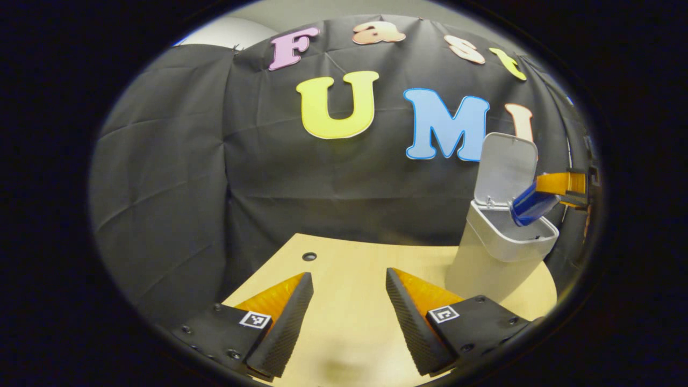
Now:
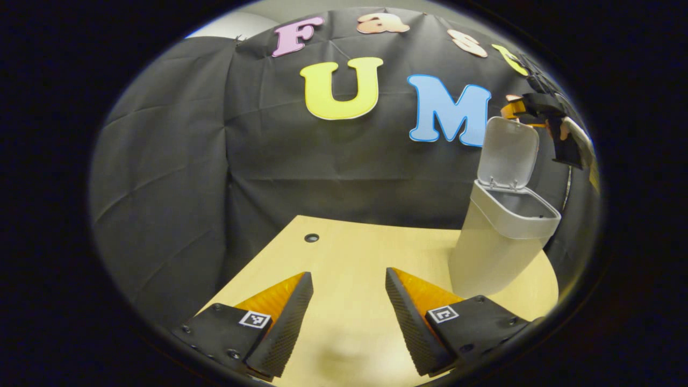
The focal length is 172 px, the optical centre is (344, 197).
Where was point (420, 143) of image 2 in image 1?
[418, 161]
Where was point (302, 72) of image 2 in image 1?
[298, 87]
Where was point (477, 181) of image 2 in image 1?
[474, 202]
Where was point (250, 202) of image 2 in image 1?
[249, 219]
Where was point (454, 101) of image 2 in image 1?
[452, 115]
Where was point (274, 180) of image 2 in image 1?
[273, 197]
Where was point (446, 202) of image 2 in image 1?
[444, 218]
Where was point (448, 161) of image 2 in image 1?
[446, 178]
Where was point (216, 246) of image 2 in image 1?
[216, 261]
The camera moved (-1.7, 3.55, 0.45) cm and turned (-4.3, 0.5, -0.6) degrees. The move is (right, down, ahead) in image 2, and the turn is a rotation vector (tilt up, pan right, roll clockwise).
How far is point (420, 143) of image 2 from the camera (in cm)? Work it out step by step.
Match in image 1: (418, 161)
Lens distortion: too large to triangulate
Depth by eye ≈ 60.1 cm
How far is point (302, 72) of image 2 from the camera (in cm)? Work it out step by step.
Match in image 1: (298, 87)
Lens distortion: too large to triangulate
Depth by eye ≈ 57.0 cm
